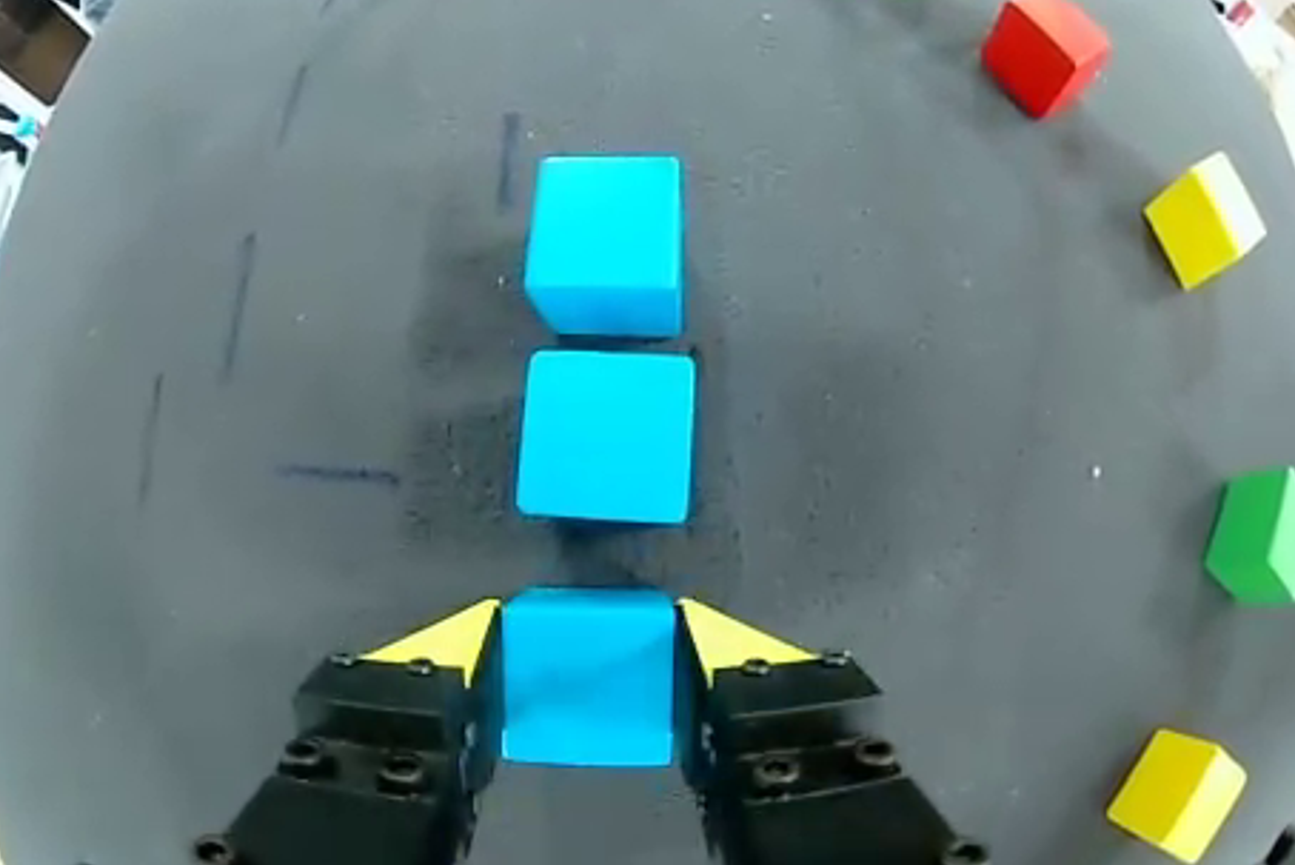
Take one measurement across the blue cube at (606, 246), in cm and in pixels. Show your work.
Actual size ≈ 3.0 cm
Endpoints: (529, 246), (683, 246)
Size in the image = 683 - 529 = 154 px
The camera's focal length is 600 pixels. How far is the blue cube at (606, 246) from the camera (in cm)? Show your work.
Distance from the camera = focal length * actual size / size in the image = 600 * 3.0 / 154 = 11.7 cm
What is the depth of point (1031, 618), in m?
0.109
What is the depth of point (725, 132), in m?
0.150
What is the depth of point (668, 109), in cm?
15.4
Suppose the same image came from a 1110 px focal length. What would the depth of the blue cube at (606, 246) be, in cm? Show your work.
Distance from the camera = focal length * actual size / size in the image = 1110 * 3.0 / 154 = 21.6 cm
